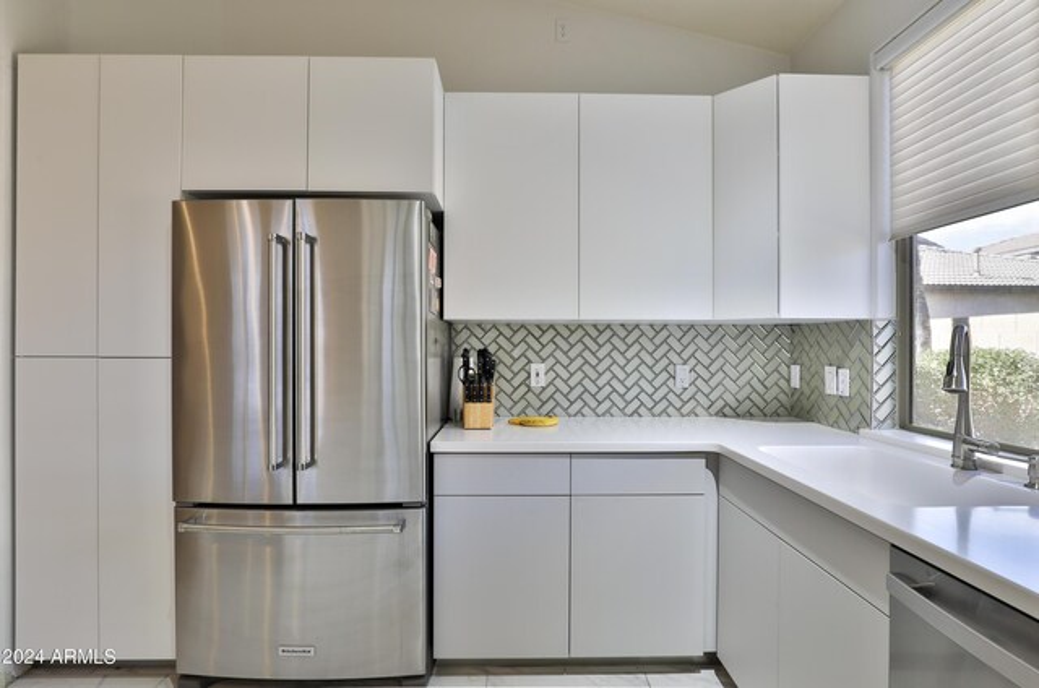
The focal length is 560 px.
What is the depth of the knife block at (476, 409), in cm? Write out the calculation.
Opposite edges: (492, 387), (491, 428)
Real size ≈ 17.0 cm
Size in pixels = √((492 - 491)² + (428 - 387)²) = 41 px
Distance from the camera = focal length · real size / size in pixels = 560 · 17.0 / 41 = 232.2 cm
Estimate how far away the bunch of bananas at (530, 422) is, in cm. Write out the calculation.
Opposite edges: (508, 421), (558, 422)
Real size ≈ 22.1 cm
Size in pixels = √((558 - 508)² + (422 - 421)²) = 50 px
Distance from the camera = focal length · real size / size in pixels = 560 · 22.1 / 50 = 247.5 cm
